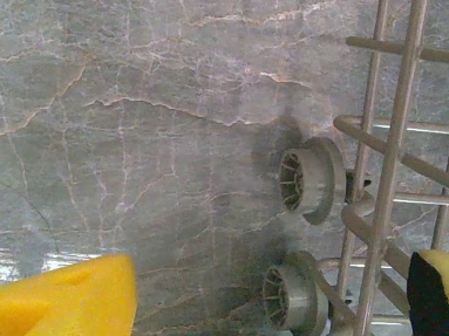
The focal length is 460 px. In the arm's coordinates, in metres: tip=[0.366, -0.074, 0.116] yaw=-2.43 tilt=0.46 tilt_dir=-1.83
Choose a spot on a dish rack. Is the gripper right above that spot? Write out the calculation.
Dish rack: pixel (301, 300)
Spot straight below the gripper: (175, 146)
Gap right in the image: about 0.037 m
Gap up in the image: about -0.054 m
Image right, in the arm's axes = (cos(yaw), sin(yaw)) = (cos(-2.43), sin(-2.43)) = (-0.757, -0.653)
Image up, in the arm's axes = (-sin(yaw), cos(yaw)) = (0.653, -0.757)
Move = gap right * image right + gap up * image up = 0.037 * (-0.757, -0.653) + (-0.054) * (0.653, -0.757) = (-0.063, 0.017) m
Goal = tip + move = (0.366, -0.074) + (-0.063, 0.017) = (0.303, -0.057) m
Length of the move = sqrt((-0.063)^2 + 0.017^2) = 0.065 m
Lined up (within 0.02 m)? 0.065 >= 0.02, so no
